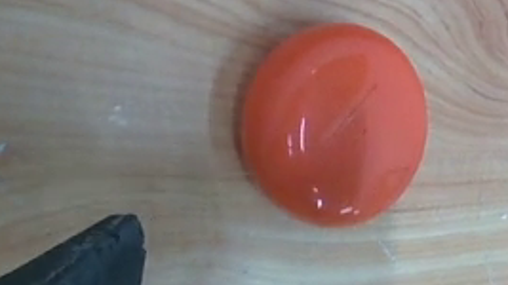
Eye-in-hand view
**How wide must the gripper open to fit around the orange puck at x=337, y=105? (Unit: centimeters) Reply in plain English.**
About 4.7 cm, judging by the image.

